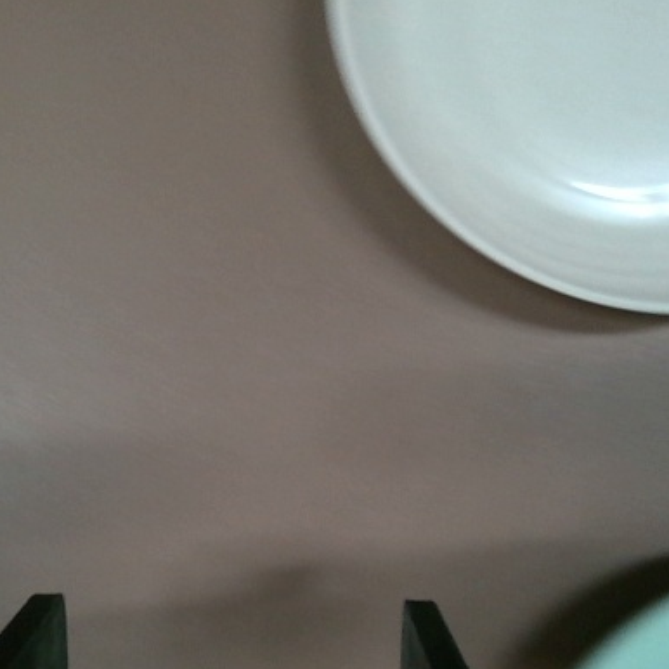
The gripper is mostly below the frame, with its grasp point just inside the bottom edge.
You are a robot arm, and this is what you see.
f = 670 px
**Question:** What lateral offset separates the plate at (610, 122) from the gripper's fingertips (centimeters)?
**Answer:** Roughly 11.7 centimeters right.

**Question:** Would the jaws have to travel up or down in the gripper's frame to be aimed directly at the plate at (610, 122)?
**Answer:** Move up.

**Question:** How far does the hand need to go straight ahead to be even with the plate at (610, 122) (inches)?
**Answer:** Something like 2.4 inches.

